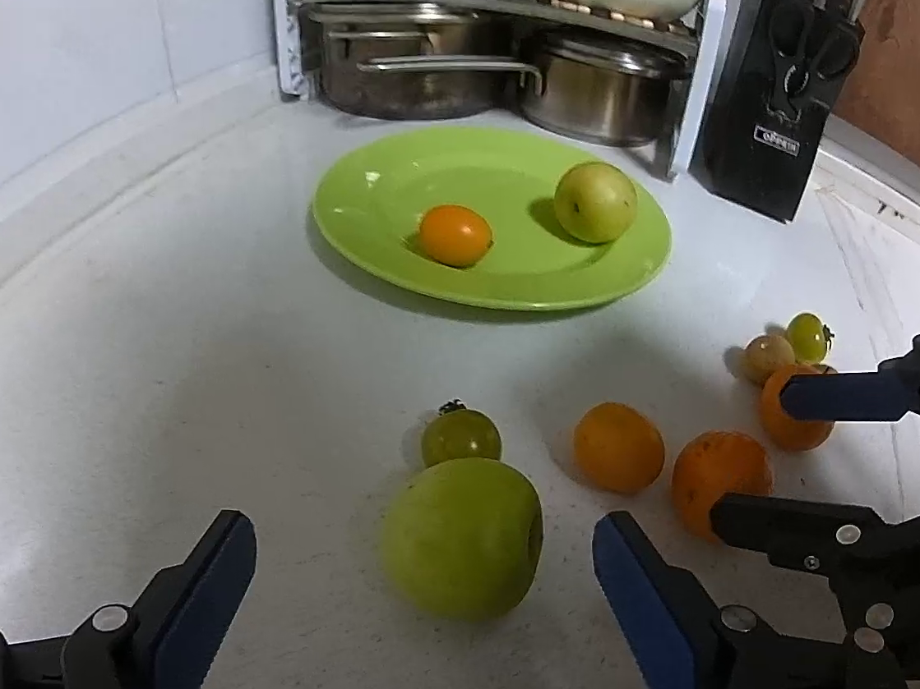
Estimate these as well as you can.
**If this photo were flipped upside down, would the yellow-green apple located at (x=595, y=203) appear above the green apple located at (x=461, y=537)?
A) no B) yes**
A)

**Moving sideways at a steady speed, the large orange located at (x=718, y=481) would exit the picture quickest by heading which way, left or right?
A) left B) right**
B)

**Which of the yellow-green apple located at (x=595, y=203) or the small green tomato located at (x=460, y=437) would a ball rolled straight from the camera at constant speed hit first, if aimed at each in turn?
A) the small green tomato B) the yellow-green apple**
A)

**Suppose a depth-based mist overlay is applied to the picture. Which of the yellow-green apple located at (x=595, y=203) or the small green tomato located at (x=460, y=437) would be hidden more by the mist?
A) the small green tomato B) the yellow-green apple**
B)

**A hand reaching in from which edge of the photo is less likely to knock the knife block located at (x=772, y=118), left or right?
A) right B) left**
B)

**Filling the blank in 'the knife block located at (x=772, y=118) is to the ___ of the yellow-green apple located at (x=595, y=203)', which word makes it false, left or right?
A) left B) right**
A)

